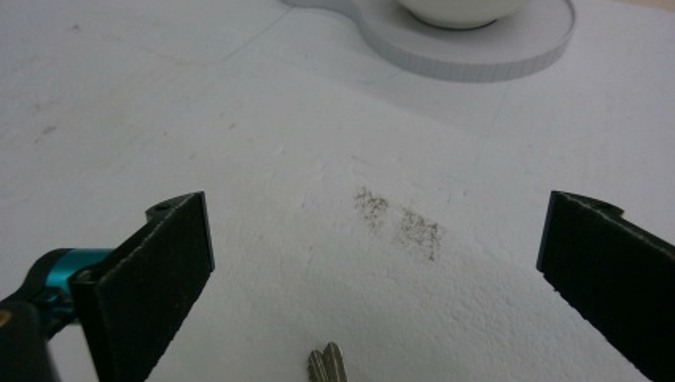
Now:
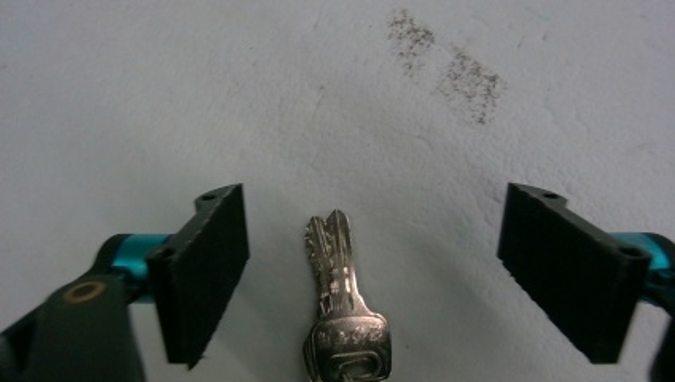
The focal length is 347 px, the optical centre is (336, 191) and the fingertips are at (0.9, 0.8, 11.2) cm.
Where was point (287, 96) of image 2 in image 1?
[286, 257]
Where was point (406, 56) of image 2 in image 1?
[370, 218]
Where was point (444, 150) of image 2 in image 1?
[408, 284]
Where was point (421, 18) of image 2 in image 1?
[376, 191]
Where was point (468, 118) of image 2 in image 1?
[421, 257]
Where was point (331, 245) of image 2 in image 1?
[329, 373]
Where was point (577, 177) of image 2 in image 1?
[511, 291]
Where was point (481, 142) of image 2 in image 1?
[434, 274]
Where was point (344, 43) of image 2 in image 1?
[324, 215]
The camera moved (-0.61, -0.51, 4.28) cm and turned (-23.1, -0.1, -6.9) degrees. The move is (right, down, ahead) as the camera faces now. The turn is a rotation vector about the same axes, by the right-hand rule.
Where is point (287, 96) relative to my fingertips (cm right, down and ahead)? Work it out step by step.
Same point in image 1: (286, 257)
Lens distortion: small
Corrected for the turn = (286, 257) rotated by (23.1, 0.1, 6.9) degrees = (287, 109)
Disparity in y = 109 − 96 = 13 px
Pixels from centre = 109 − 191 = -82 px
Depth = (focal length × move down − pixels from centre × move ahead) ÷ disparity = (347 × (-0.51) − (-82) × 4.28) ÷ 13 = (-176.97 − (-350.96)) ÷ 13 = 173.99 ÷ 13 = 13.4 cm
Right of the camera = (x − centre x) × depth ÷ focal length = (287 − 336) × 13.4 ÷ 347 = -1.9 cm
Down from the camera = (y − centre y) × depth ÷ focal length = (96 − 191) × 13.4 ÷ 347 = -3.7 cm
Offset = (right, down, depth) − fingertips = (-1.9, -3.7, 13.4) − (0.9, 0.8, 11.2) = (-2.8, -4.5, 2.2) cm
Between the fingers? no
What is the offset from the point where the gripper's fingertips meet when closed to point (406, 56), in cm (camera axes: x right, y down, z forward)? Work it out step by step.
Same point in image 1: (370, 218)
Lens distortion: small
Corrected for the turn = (370, 218) rotated by (23.1, 0.1, 6.9) degrees = (377, 79)
Disparity in x = 377 − 406 = -29 px
Pixels from centre = 377 − 336 = 41 px
Depth = (focal length × move right − pixels from centre × move ahead) ÷ disparity = (347 × (-0.61) − 41 × 4.28) ÷ (-29) = (-211.67 − 175.48) ÷ (-29) = -387.15 ÷ (-29) = 13.3 cm
Right of the camera = (x − centre x) × depth ÷ focal length = (406 − 336) × 13.3 ÷ 347 = 2.7 cm
Down from the camera = (y − centre y) × depth ÷ focal length = (56 − 191) × 13.3 ÷ 347 = -5.2 cm
Offset = (right, down, depth) − fingertips = (2.7, -5.2, 13.3) − (0.9, 0.8, 11.2) = (1.8, -6.0, 2.1) cm
Between the fingers? no
